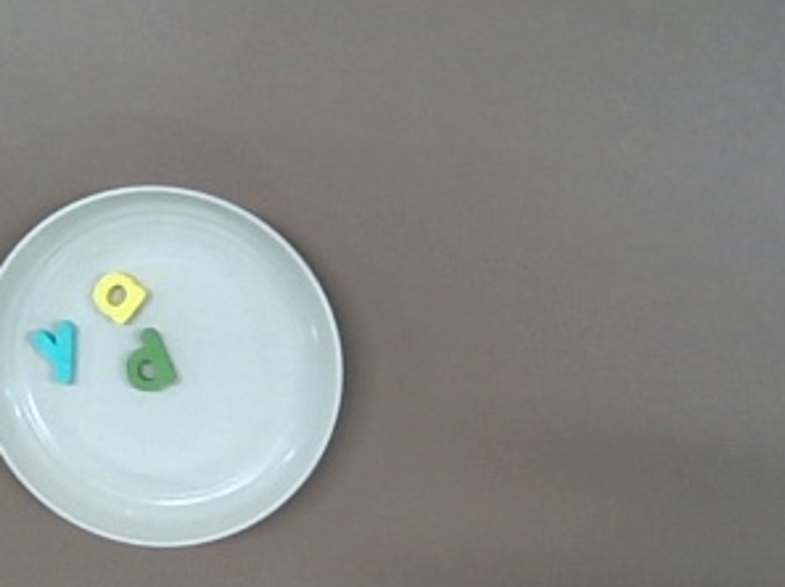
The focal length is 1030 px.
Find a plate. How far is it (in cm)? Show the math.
Location: (144, 450)
Endpoints: (158, 189), (158, 546)
Size in the image = 546 - 189 = 357 px
Physical size ≈ 19.9 cm
Distance from the camera = focal length * physical size / size in the image = 1030 * 19.9 / 357 = 57.4 cm
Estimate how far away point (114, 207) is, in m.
0.539
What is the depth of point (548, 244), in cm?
54.9
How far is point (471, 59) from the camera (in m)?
0.529
